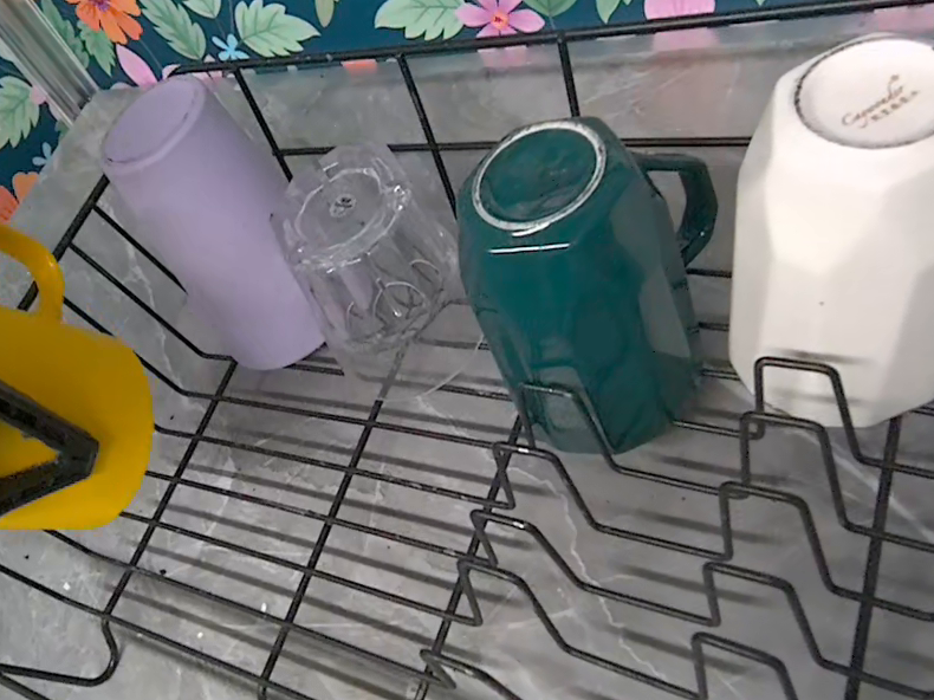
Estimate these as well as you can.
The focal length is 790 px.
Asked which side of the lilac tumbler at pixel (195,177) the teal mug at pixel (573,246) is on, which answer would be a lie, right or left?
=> Left.
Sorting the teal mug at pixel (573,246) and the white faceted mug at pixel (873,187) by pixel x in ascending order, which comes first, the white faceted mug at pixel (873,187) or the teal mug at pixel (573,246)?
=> The teal mug.
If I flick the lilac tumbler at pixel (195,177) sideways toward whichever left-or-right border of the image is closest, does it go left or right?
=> Left.
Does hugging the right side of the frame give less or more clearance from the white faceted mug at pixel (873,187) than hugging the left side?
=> Less.
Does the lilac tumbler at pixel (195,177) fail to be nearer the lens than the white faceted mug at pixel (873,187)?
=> Yes.
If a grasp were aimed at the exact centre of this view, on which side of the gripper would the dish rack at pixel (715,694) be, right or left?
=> Right.
